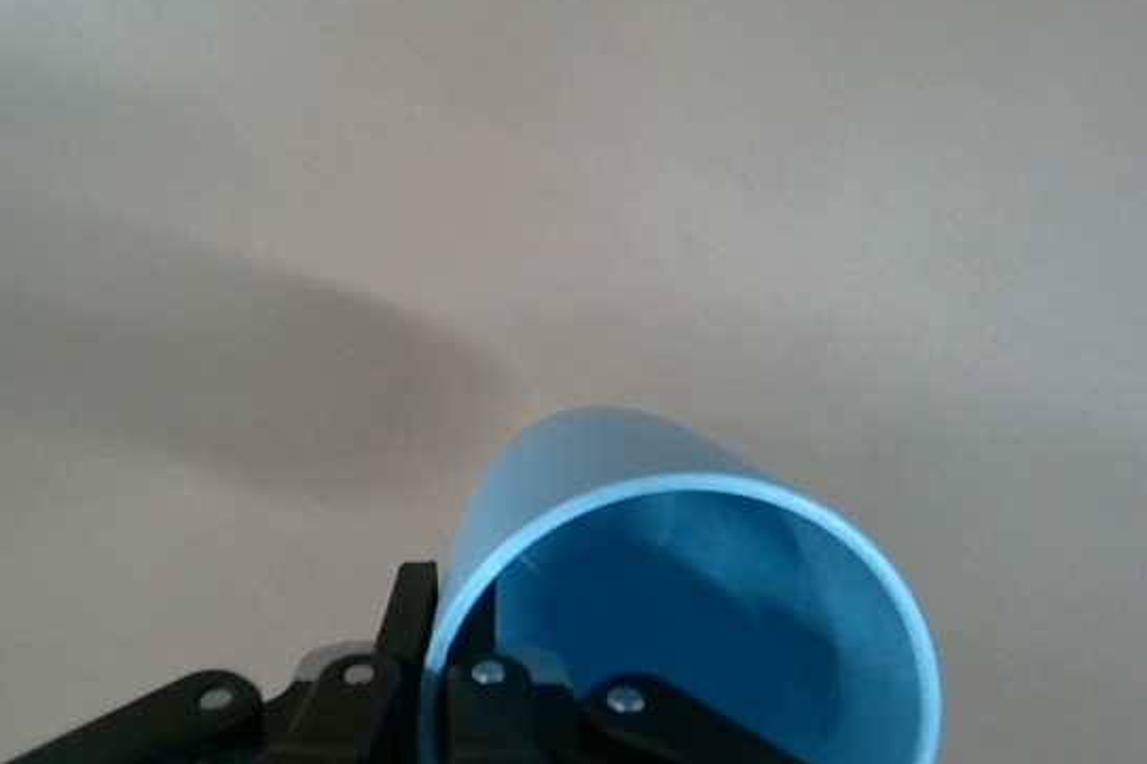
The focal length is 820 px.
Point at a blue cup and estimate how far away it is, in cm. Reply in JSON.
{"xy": [642, 549], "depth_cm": 21.6}
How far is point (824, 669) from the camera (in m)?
0.146
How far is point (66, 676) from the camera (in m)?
0.301
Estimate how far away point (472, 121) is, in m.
0.273
